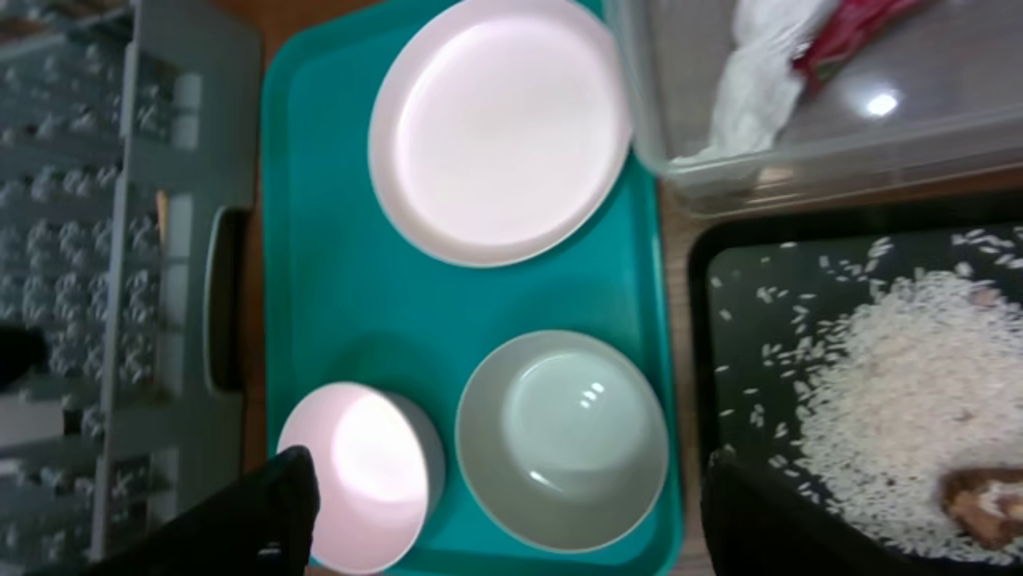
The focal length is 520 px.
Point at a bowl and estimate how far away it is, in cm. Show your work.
Location: (563, 431)
Edge pixels: (456, 441), (667, 441)
Apparent size = 667 - 456 = 211 px
Actual size ≈ 12.2 cm
Distance from the camera = focal length * actual size / apparent size = 520 * 12.2 / 211 = 30.1 cm
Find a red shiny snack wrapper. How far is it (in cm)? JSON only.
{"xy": [822, 63], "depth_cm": 26.7}
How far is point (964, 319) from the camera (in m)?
0.258
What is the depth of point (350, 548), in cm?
34.2
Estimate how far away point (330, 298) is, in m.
0.407
